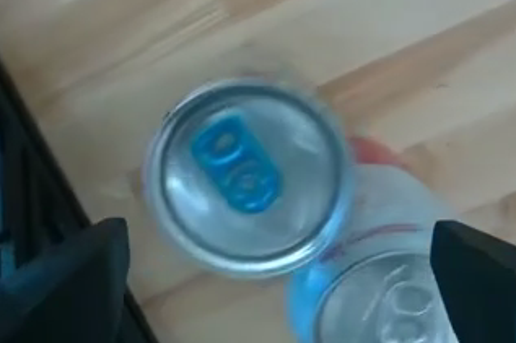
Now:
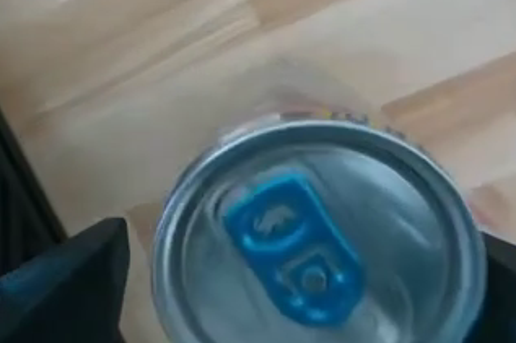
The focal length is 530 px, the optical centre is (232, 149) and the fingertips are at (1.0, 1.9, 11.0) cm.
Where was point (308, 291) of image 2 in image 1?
[245, 190]
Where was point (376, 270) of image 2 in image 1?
[283, 177]
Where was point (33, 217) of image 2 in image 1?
[48, 179]
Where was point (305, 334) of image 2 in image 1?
[242, 222]
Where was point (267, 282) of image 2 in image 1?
[219, 184]
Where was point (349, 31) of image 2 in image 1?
[302, 20]
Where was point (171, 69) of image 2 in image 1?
[158, 54]
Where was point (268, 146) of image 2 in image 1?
[217, 98]
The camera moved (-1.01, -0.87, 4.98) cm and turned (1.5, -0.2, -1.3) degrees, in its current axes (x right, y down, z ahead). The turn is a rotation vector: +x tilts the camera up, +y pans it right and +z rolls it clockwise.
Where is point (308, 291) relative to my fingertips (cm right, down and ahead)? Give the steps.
In image 1: (245, 190)
Lens distortion: small
With the camera's turn undone = (245, 190) rotated by (-1.5, 0.2, 1.3) degrees = (246, 204)
Parallax in y = 204 - 291 = -87 px
Pixels from centre = 204 - 149 = 55 px
Depth = (focal length * move down - pixels from centre * move ahead) / parallax = (530 * (-0.87) - 55 * 4.98) / (-87) = (-461.1 - 273.9) / (-87) = -735 / (-87) = 8.4 cm
Right of the camera = (x - centre x) * depth / focal length = (308 - 232) * 8.4 / 530 = 1.2 cm
Down from the camera = (y - centre y) * depth / focal length = (291 - 149) * 8.4 / 530 = 2.3 cm
From the fingertips = (right, down, depth) - fingertips = (1.2, 2.3, 8.4) - (1.0, 1.9, 11.0) = (0.2, 0.4, -2.6) cm
Between the fingers? yes
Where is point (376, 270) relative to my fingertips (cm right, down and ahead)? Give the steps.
In image 1: (283, 177)
Lens distortion: small
With the camera's turn undone = (283, 177) rotated by (-1.5, 0.2, 1.3) degrees = (284, 192)
Parallax in x = 284 - 376 = -92 px
Pixels from centre = 284 - 232 = 52 px
Depth = (focal length * move right - pixels from centre * move ahead) / parallax = (530 * (-1.01) - 52 * 4.98) / (-92) = (-535.3 - 258.96) / (-92) = -794.26 / (-92) = 8.6 cm
Right of the camera = (x - centre x) * depth / focal length = (376 - 232) * 8.6 / 530 = 2.3 cm
Down from the camera = (y - centre y) * depth / focal length = (270 - 149) * 8.6 / 530 = 2.0 cm
From the fingertips = (right, down, depth) - fingertips = (2.3, 2.0, 8.6) - (1.0, 1.9, 11.0) = (1.3, 0.1, -2.4) cm
Between the fingers? yes
